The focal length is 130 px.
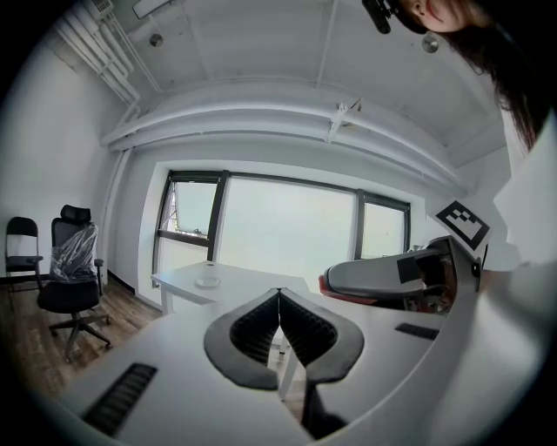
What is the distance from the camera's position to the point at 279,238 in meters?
1.485

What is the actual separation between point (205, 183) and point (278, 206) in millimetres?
1032

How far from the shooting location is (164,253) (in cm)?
146.6

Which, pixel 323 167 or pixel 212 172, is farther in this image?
pixel 212 172

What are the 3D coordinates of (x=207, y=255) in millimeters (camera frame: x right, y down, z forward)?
(-816, 376, 1367)

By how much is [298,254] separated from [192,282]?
1106mm

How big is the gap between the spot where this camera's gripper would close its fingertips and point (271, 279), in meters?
0.899

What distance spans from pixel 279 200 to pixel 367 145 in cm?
109.4

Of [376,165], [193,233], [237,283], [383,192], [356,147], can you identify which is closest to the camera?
[237,283]

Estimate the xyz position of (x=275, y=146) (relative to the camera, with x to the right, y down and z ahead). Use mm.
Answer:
(-39, -787, 1250)

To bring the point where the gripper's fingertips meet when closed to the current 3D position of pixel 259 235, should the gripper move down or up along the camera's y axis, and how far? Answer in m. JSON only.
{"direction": "down", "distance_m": 0.095}

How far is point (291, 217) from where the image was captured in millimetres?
1511

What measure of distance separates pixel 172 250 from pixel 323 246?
6.396 ft

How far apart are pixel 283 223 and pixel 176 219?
1.624 m

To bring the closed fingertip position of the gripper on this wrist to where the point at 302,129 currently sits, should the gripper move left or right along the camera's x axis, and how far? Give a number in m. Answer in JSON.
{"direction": "right", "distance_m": 0.192}

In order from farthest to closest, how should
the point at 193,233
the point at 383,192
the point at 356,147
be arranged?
the point at 193,233
the point at 383,192
the point at 356,147

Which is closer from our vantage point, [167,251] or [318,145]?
[318,145]

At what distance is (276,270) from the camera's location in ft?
4.744

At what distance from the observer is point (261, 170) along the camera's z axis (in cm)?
141.4

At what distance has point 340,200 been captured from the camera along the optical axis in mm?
1534

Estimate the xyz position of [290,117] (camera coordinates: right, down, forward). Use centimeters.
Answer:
(9.3, -88.8, 92.9)

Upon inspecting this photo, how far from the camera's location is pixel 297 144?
124.2cm

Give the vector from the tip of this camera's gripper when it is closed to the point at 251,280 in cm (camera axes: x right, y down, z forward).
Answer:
(-19.8, 34.1, 72.5)

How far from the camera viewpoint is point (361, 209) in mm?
1449

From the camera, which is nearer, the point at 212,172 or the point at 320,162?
the point at 320,162

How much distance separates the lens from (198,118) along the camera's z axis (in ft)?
3.047

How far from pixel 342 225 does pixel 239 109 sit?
5.305 feet
